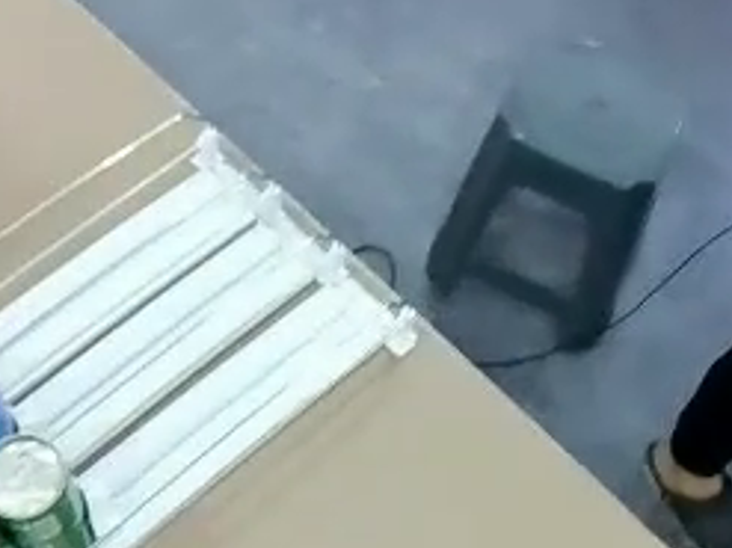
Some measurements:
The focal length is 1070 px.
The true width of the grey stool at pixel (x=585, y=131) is 27 cm.
